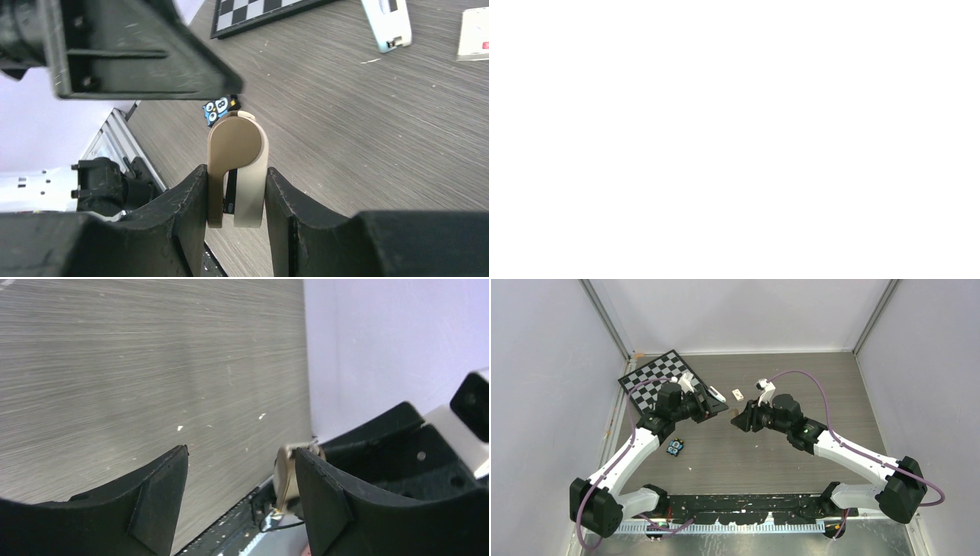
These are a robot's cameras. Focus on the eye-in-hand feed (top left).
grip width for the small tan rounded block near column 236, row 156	3.0 cm.
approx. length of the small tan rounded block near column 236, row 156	6.1 cm.
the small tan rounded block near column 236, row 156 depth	12.3 cm.
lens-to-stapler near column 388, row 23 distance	31.4 cm.
